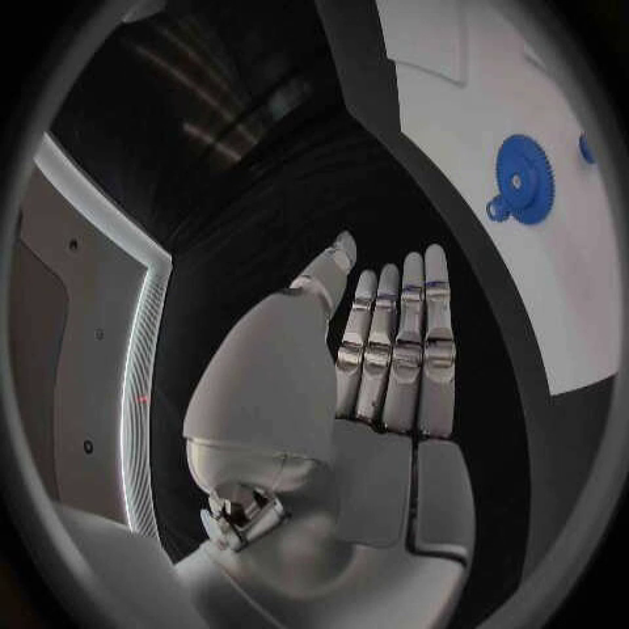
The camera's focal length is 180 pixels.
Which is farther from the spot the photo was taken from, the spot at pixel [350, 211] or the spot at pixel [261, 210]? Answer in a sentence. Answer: Of the spot at pixel [350, 211] and the spot at pixel [261, 210], the one farther from the camera is the spot at pixel [261, 210].
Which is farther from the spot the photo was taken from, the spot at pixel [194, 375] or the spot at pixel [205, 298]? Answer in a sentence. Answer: Of the spot at pixel [194, 375] and the spot at pixel [205, 298], the one farther from the camera is the spot at pixel [205, 298].
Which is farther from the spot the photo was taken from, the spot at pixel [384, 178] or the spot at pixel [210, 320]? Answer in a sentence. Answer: Of the spot at pixel [384, 178] and the spot at pixel [210, 320], the one farther from the camera is the spot at pixel [210, 320].
